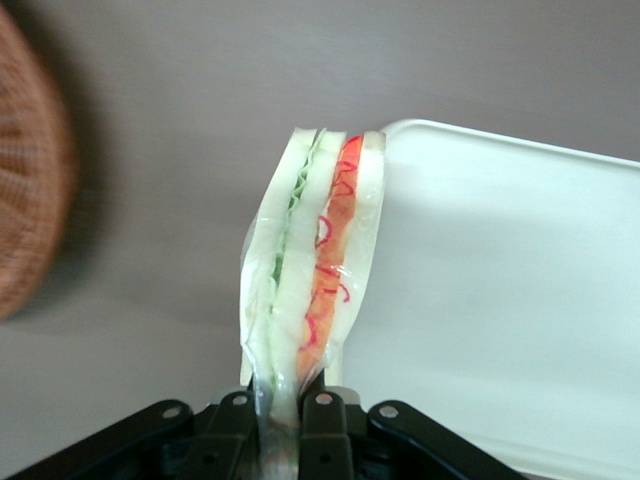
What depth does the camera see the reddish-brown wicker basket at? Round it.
30 cm
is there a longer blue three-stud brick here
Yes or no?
no
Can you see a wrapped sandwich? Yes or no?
yes
